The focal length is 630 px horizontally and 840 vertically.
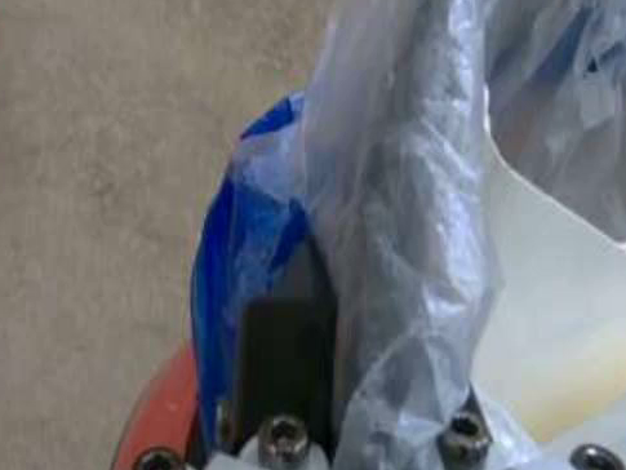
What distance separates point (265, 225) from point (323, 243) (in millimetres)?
17

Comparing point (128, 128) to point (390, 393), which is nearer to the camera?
point (390, 393)

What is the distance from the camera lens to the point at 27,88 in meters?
0.530

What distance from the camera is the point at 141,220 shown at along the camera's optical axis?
53.0 centimetres

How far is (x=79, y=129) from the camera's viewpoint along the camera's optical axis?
537 millimetres

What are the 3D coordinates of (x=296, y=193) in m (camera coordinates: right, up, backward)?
(-0.004, 0.006, -0.133)

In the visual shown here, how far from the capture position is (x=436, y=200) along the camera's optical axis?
0.098m

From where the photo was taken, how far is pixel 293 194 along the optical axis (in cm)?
13.3

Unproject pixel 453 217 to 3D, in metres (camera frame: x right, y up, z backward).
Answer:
(0.021, 0.002, -0.099)

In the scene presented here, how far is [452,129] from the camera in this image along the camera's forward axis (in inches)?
3.95

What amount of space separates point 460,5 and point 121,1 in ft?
1.861

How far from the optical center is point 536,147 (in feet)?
0.602

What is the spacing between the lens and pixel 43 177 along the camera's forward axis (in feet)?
1.662

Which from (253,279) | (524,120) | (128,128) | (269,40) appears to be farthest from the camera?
(269,40)

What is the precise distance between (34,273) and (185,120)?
0.598 feet

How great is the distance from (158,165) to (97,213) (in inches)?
2.68

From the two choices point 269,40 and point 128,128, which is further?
point 269,40

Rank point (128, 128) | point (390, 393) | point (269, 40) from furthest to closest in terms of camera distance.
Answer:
point (269, 40), point (128, 128), point (390, 393)

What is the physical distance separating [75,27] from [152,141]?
0.109 m

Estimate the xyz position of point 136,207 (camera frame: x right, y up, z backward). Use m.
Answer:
(-0.151, 0.018, -0.534)

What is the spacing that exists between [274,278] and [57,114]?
0.466 meters

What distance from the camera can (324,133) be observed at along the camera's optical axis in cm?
12.6
